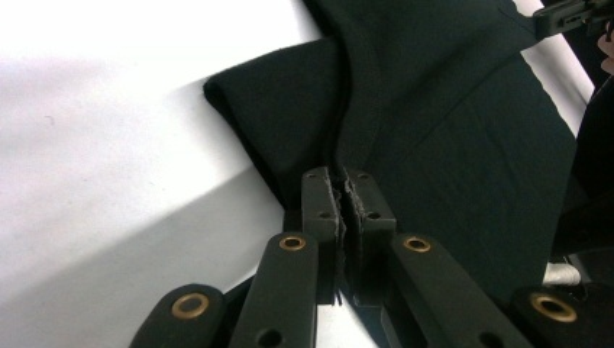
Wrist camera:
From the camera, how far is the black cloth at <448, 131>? 20.6 centimetres
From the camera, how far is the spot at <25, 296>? 7.8 centimetres
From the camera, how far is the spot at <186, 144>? 11.2 centimetres
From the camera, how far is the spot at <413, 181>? 17.2 centimetres
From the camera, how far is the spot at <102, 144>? 9.7 centimetres
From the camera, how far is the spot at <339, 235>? 8.0 centimetres
